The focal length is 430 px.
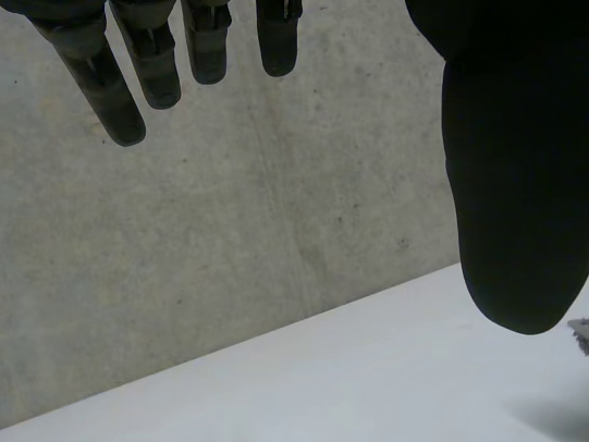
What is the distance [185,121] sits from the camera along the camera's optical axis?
2.256 feet

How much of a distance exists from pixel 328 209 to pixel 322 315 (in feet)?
0.61

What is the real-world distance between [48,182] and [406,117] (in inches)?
24.19

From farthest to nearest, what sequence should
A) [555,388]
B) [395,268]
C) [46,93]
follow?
1. [395,268]
2. [46,93]
3. [555,388]

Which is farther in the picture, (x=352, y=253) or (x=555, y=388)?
(x=352, y=253)

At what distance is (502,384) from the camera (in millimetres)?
418

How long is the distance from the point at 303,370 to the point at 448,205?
0.46m

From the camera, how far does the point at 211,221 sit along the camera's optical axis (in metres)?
0.70

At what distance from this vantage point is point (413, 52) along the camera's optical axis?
0.81 m

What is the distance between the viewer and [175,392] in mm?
595

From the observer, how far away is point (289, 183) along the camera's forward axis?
74.2cm

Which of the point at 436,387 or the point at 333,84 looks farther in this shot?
the point at 333,84

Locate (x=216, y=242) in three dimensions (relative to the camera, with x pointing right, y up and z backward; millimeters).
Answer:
(-130, -36, -708)

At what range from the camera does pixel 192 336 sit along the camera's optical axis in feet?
2.30

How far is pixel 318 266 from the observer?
763 mm

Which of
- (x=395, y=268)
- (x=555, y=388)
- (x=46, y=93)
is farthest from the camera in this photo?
(x=395, y=268)

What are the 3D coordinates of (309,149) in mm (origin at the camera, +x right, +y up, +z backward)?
(26, 124, -751)

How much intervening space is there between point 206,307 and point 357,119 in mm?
424

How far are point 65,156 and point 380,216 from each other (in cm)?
53.2

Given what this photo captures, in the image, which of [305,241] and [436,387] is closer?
[436,387]

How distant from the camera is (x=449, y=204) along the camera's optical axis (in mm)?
842

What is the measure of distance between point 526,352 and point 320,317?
347mm

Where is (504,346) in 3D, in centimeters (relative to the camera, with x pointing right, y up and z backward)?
(24.3, -14.5, -48.5)
